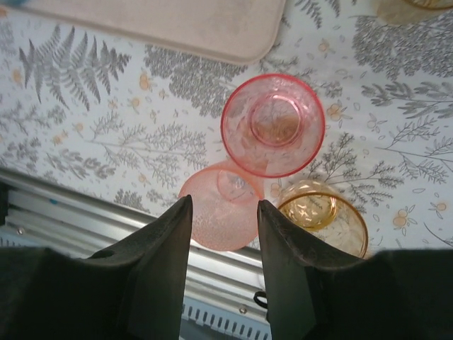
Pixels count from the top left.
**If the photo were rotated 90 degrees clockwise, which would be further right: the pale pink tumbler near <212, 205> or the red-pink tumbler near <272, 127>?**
the red-pink tumbler

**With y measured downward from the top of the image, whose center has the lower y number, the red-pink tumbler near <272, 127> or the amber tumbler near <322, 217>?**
the red-pink tumbler

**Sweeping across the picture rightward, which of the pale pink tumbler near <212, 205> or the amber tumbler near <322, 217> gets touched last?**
the amber tumbler

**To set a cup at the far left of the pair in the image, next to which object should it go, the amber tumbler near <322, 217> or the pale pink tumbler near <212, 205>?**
the pale pink tumbler

